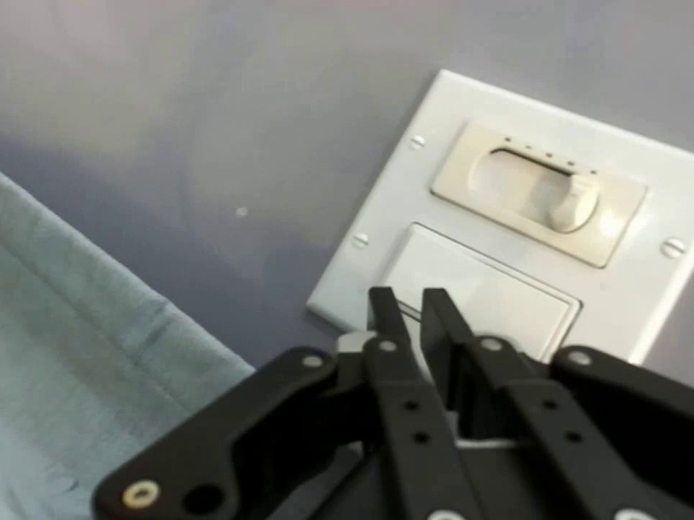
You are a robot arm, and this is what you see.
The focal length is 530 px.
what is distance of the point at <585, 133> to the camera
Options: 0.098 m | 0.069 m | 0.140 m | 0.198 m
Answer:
0.198 m
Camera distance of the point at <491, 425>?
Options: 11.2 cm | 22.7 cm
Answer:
11.2 cm
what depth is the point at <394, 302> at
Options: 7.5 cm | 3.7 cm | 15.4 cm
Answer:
15.4 cm
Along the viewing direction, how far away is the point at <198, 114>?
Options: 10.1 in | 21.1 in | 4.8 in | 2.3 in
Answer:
10.1 in
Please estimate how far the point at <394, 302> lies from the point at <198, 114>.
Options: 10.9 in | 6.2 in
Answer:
6.2 in
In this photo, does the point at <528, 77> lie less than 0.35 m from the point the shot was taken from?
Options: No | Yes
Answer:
Yes
